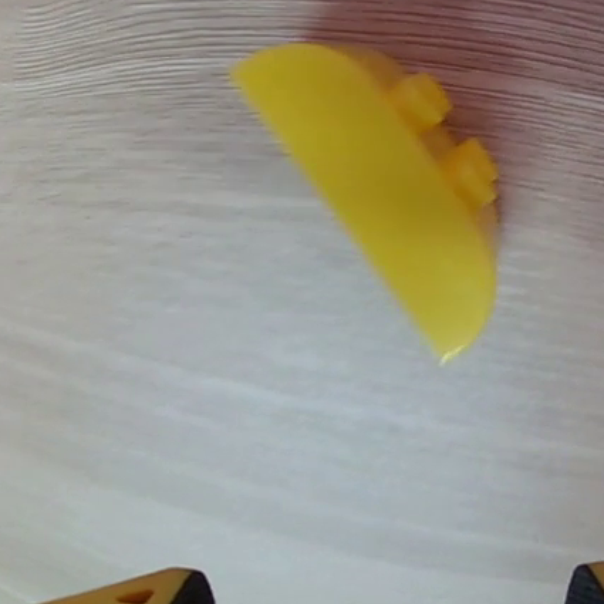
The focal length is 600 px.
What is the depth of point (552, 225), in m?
0.123
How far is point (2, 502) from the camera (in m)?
0.218
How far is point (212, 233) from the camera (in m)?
0.140
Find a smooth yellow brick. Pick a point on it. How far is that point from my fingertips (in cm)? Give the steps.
Where the fingertips would meet: pixel (396, 601), depth ≈ 9.0 cm
Smooth yellow brick: pixel (391, 196), depth ≈ 9.5 cm
Ahead = object depth - fingertip depth = 9.5 - 9.0 = 0.5 cm
Right of the fingertips ≈ -0.1 cm
Down from the fingertips ≈ -6.6 cm
Distance = √(ahead² + right² + down²) = √(0.5² + (-0.1)² + (-6.6)²) = 6.6 cm
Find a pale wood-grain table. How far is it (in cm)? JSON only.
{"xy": [77, 353], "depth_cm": 16.6}
